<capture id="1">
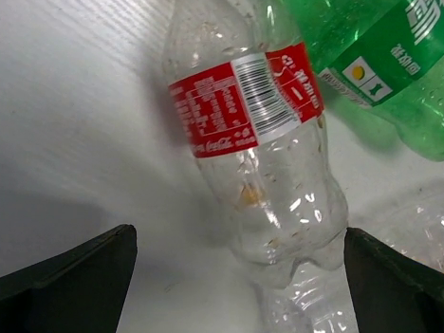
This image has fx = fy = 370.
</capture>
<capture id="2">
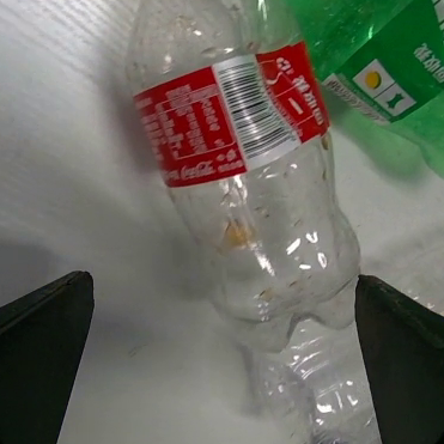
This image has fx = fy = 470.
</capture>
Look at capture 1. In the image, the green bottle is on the right.
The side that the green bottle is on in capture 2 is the right.
